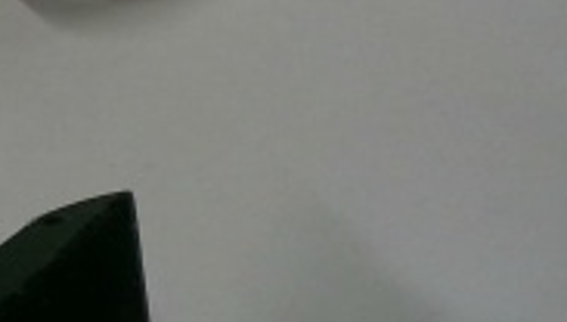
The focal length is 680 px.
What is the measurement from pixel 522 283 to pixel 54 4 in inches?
5.91

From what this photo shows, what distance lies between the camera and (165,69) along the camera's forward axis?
0.170 m

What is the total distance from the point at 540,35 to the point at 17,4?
145 mm

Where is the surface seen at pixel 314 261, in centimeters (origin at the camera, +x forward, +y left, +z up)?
(12.5, -0.6, -1.9)

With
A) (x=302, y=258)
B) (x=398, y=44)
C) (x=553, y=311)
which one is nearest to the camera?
(x=553, y=311)

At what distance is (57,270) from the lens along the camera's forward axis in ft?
0.246

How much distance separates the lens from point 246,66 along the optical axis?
16.2cm

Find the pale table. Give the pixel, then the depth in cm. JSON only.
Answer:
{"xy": [549, 75], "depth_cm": 13.4}

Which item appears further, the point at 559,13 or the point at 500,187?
the point at 559,13

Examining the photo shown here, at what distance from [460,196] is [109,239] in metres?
0.066

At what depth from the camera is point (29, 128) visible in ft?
0.561

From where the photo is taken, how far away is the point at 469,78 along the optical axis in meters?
0.140

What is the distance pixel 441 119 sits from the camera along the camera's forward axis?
13.6 cm

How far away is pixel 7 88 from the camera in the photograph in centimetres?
18.3

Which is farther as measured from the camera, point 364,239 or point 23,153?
point 23,153

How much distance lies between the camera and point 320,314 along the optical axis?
11.9 centimetres

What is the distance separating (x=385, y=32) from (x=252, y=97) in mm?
34

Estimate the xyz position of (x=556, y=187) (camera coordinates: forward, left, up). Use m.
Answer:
(0.119, -0.050, -0.005)
